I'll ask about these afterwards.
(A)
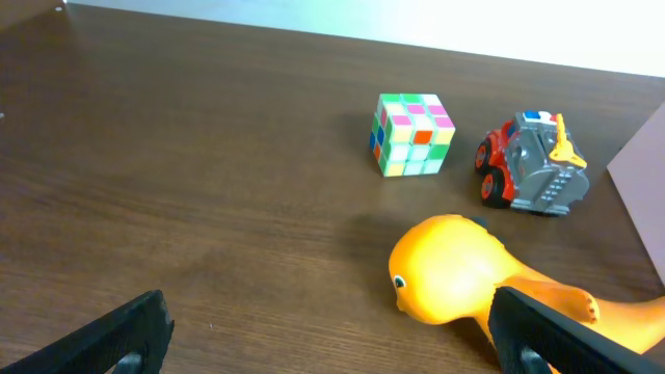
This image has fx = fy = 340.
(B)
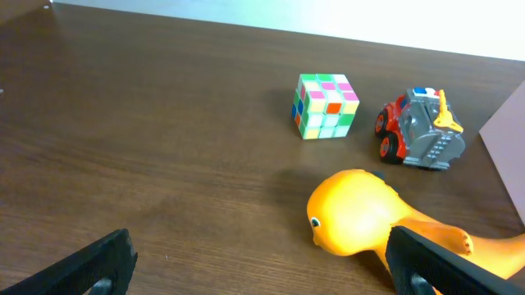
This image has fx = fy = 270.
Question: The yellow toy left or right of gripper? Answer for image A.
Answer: right

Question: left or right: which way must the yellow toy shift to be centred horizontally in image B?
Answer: left

